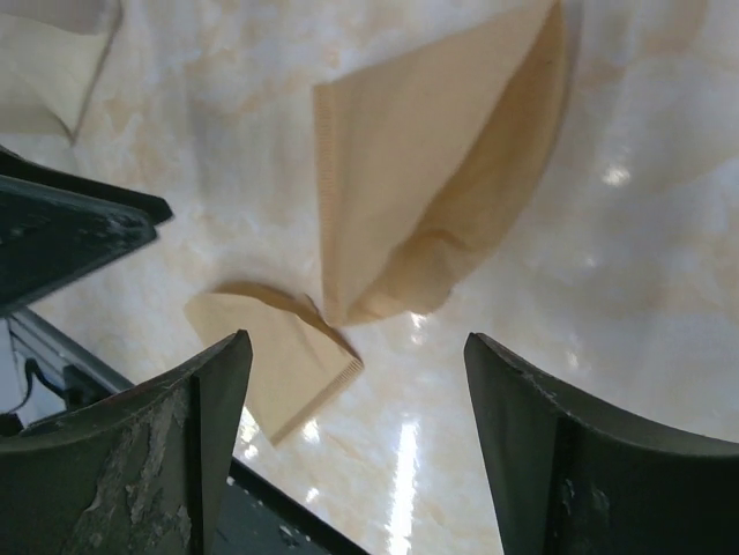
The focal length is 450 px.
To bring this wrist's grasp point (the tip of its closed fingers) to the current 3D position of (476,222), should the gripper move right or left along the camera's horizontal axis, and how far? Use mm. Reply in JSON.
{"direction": "right", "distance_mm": 47}

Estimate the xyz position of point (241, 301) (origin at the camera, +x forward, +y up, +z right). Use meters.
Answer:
(0.265, -0.012, -0.075)

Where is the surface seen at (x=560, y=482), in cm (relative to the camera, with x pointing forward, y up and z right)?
(8.0, -3.6, 3.4)

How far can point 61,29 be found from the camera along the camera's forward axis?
29.4cm

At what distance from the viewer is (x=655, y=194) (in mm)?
145

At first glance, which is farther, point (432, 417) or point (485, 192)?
point (432, 417)

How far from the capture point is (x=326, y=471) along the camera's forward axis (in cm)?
27.8

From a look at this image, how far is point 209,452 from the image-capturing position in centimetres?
10.8

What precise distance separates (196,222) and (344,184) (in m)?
0.134

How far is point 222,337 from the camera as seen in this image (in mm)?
297

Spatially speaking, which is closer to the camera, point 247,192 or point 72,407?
point 247,192

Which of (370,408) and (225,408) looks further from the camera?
(370,408)

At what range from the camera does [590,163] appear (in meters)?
0.154

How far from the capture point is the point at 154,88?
30.1 centimetres

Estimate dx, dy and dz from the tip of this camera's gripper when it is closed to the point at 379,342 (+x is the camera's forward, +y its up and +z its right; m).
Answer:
(0.080, -0.011, 0.009)

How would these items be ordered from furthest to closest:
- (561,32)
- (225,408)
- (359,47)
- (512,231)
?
(359,47) → (512,231) → (561,32) → (225,408)

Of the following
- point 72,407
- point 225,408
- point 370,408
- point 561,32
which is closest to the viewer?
point 225,408

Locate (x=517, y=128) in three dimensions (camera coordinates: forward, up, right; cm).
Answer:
(16.6, 5.6, 5.5)

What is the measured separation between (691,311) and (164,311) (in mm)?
343

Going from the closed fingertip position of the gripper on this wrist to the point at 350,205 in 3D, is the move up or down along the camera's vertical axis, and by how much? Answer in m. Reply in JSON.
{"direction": "up", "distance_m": 0.057}

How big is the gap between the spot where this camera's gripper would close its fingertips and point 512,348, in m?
0.073

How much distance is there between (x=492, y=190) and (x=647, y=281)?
0.063 meters

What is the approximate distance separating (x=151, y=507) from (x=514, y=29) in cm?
17.6

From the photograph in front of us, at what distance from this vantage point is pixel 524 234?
173 millimetres

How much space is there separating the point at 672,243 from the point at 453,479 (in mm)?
144

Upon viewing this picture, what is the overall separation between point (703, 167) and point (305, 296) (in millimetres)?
187

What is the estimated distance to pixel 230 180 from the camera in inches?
10.77
